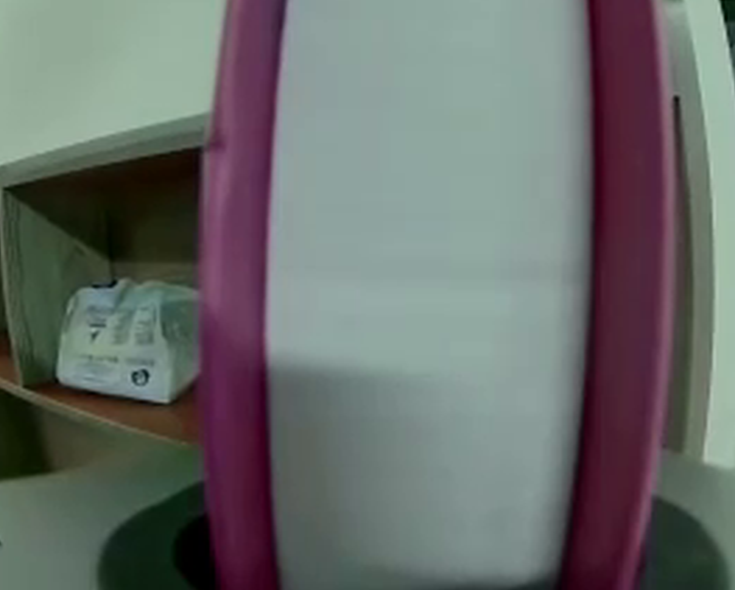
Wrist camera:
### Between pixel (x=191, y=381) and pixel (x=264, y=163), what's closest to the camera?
pixel (x=264, y=163)

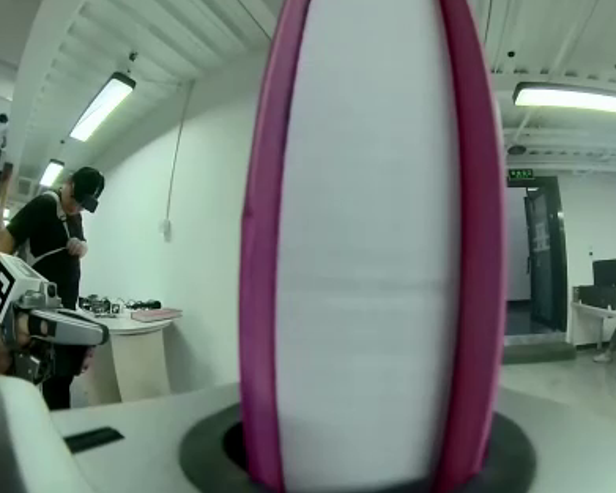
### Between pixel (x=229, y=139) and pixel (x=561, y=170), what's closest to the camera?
pixel (x=229, y=139)

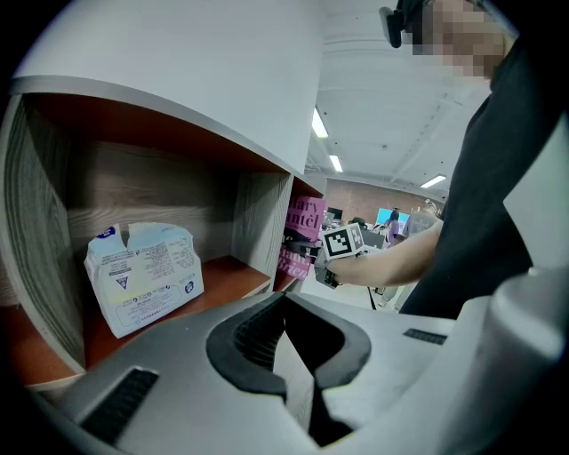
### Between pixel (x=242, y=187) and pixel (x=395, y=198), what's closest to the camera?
pixel (x=242, y=187)

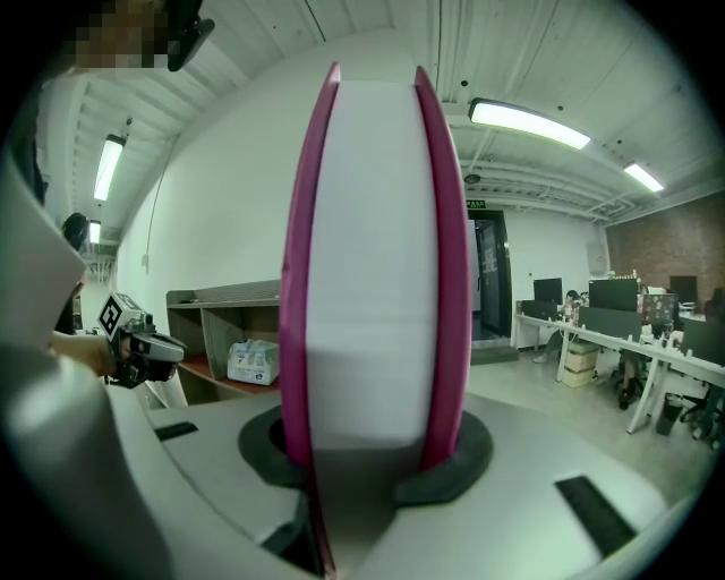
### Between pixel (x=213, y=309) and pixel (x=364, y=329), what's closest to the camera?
pixel (x=364, y=329)

